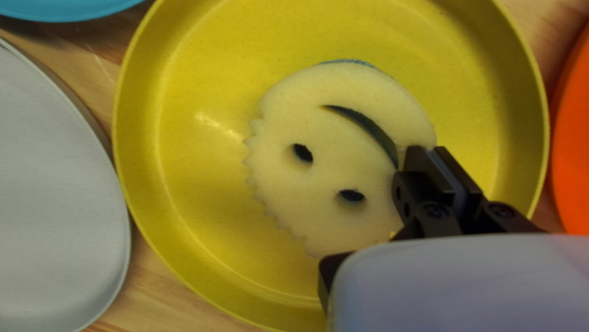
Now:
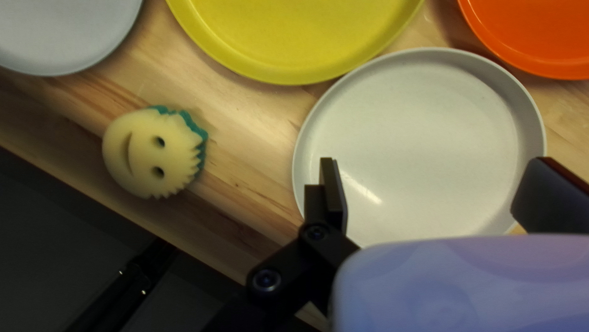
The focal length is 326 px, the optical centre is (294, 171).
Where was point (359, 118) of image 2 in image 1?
out of view
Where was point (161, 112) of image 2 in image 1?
out of view
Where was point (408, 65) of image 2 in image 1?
hidden
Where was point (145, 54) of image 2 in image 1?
[144, 294]
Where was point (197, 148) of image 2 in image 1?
out of view
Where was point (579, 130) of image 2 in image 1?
out of view
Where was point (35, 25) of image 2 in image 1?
[1, 276]
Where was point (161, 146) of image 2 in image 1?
out of view
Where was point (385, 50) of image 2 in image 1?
hidden
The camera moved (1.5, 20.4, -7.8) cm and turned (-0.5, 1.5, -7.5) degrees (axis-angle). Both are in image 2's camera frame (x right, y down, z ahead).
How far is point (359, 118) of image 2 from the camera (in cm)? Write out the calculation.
Match in image 1: out of view, so can't triangulate
Depth by eye: about 34.3 cm
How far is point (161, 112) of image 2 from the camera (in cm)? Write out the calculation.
Match in image 1: out of view, so can't triangulate
Depth by eye: about 34.1 cm
